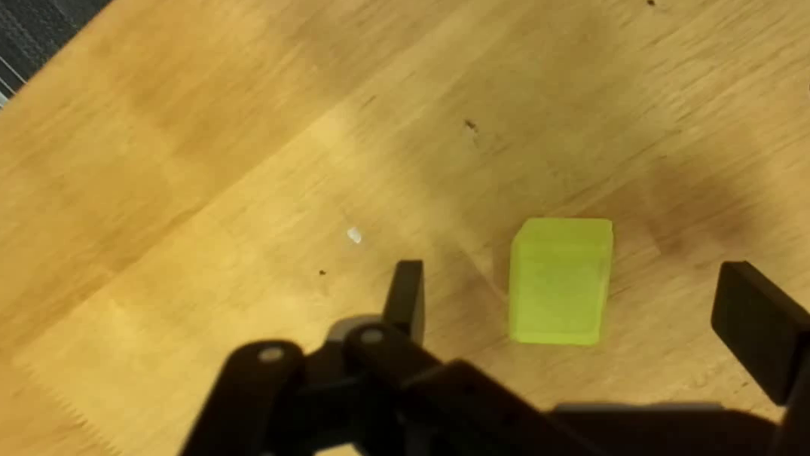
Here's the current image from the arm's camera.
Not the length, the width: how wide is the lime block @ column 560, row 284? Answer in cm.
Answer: approximately 3 cm
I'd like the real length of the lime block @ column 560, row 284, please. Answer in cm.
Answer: approximately 4 cm
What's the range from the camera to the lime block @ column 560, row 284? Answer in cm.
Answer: approximately 16 cm
